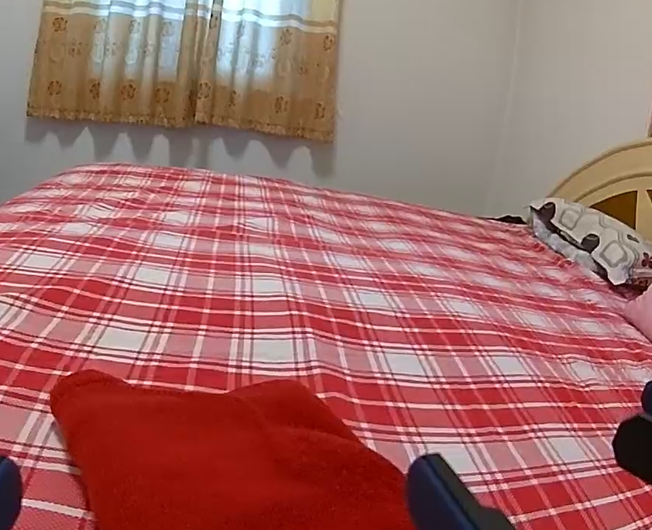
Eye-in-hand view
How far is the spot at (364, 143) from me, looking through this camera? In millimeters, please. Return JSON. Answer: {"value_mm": 2381}
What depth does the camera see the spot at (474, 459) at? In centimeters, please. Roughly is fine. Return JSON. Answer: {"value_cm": 39}
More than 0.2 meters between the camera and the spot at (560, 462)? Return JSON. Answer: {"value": true}
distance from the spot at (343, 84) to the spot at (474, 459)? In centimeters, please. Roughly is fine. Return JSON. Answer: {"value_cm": 216}
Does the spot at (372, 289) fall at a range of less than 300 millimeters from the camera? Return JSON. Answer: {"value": false}
